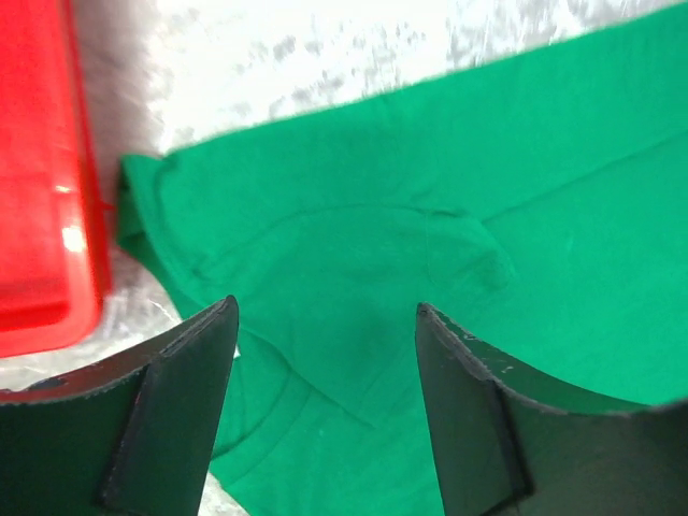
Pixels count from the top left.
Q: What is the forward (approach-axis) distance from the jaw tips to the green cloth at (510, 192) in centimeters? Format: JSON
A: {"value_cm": 16.4}
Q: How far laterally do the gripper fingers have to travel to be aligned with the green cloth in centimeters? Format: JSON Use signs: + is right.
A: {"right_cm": 13.2}
